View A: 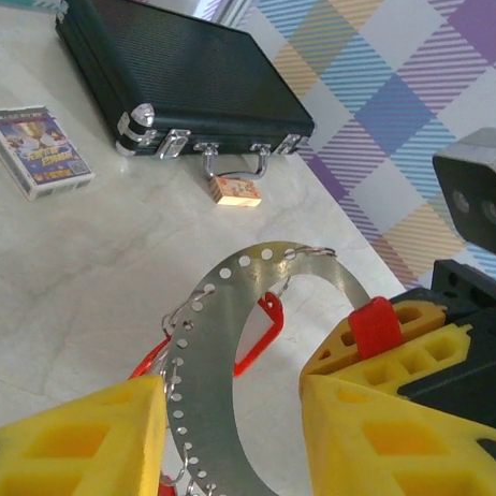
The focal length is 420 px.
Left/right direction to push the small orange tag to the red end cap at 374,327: right.
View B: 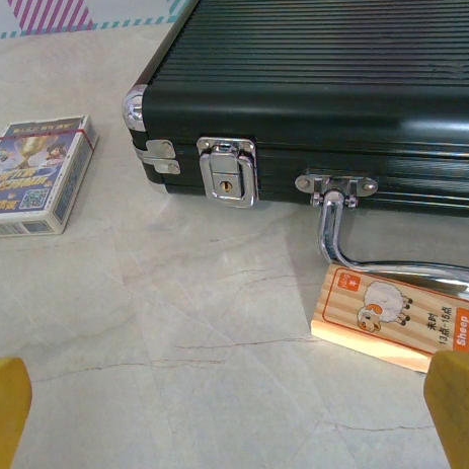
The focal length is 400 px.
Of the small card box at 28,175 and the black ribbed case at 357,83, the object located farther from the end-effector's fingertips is the small card box.
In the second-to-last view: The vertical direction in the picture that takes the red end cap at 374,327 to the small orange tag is up.
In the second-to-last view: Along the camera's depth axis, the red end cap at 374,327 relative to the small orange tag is closer.
